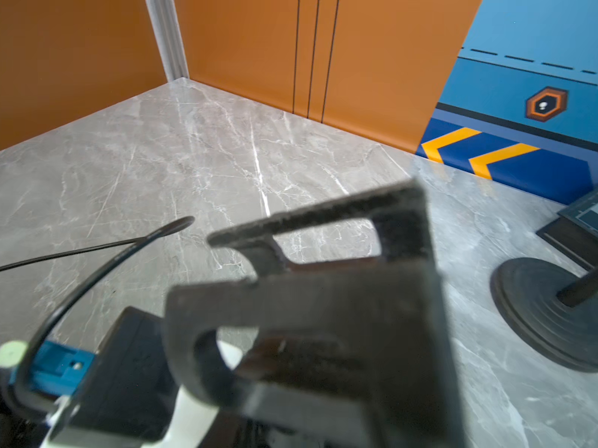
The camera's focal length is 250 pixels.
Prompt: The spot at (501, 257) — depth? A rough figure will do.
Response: Approximately 322 millimetres.

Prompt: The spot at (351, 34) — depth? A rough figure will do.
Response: Approximately 429 millimetres.

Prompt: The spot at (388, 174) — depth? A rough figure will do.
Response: Approximately 420 millimetres.

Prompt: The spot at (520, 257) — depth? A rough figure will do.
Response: Approximately 324 millimetres.

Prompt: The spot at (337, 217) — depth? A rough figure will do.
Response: Approximately 45 millimetres.

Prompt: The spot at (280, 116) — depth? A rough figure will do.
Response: Approximately 524 millimetres.

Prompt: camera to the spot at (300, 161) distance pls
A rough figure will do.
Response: Approximately 425 millimetres.

